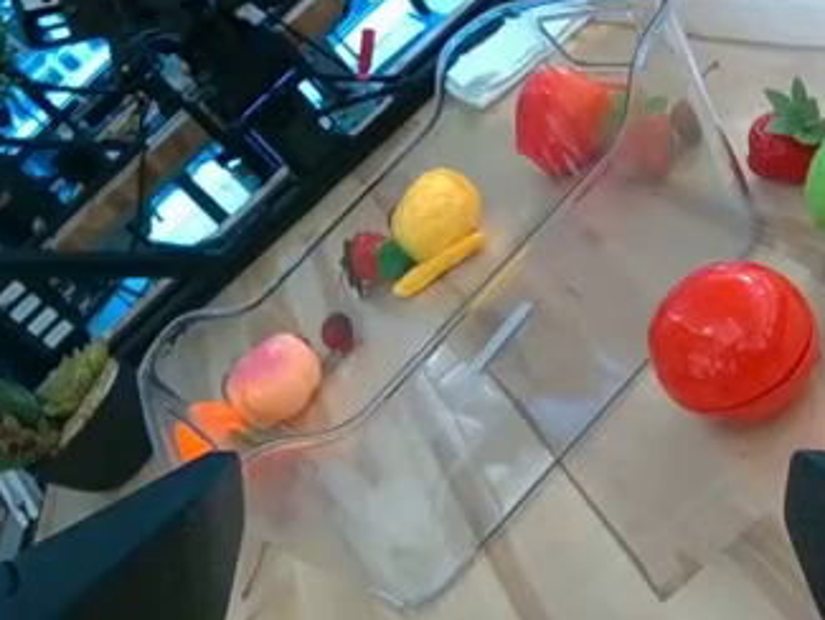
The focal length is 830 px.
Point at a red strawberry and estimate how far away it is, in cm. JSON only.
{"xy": [788, 130], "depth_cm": 33.2}
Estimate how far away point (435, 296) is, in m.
0.484
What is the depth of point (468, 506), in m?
0.343
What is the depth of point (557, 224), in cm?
45.1
